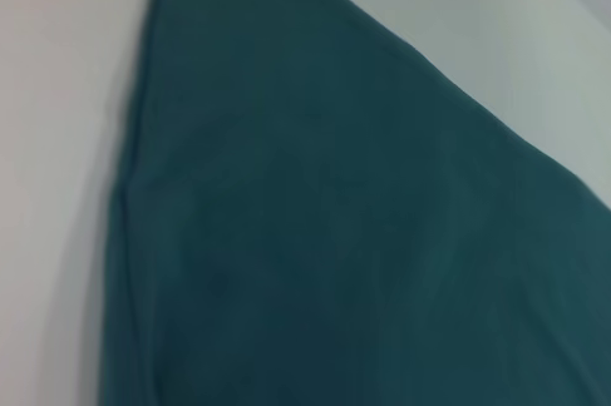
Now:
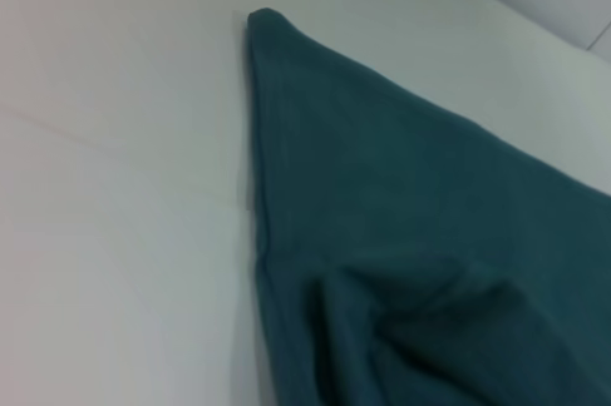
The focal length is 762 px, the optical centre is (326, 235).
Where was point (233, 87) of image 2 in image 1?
out of view
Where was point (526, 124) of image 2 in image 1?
[476, 62]
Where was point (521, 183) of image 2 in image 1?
[454, 129]
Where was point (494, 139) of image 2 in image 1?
[437, 75]
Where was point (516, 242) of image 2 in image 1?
[431, 196]
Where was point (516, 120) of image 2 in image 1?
[466, 56]
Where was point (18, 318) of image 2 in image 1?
out of view
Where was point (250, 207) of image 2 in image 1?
[121, 117]
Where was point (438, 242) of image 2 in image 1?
[343, 187]
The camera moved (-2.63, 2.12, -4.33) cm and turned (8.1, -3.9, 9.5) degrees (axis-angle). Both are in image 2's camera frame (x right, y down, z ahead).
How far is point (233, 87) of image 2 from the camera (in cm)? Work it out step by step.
Match in image 1: out of view, so can't triangulate
Depth by eye: about 40.9 cm
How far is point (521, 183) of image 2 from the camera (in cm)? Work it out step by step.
Match in image 1: (454, 129)
Lens distortion: small
With the camera's turn undone = (454, 129) rotated by (-8.1, 3.9, -9.5) degrees = (496, 212)
Disparity in y = 212 - 183 = 29 px
Pixels from centre = 212 - 235 = -23 px
Depth = (focal length * move down - pixels from centre * move ahead) / disparity = (762 * 2.12 - (-23) * (-4.33)) / 29 = (1615.44 - 99.59) / 29 = 1515.85 / 29 = 52.3 cm
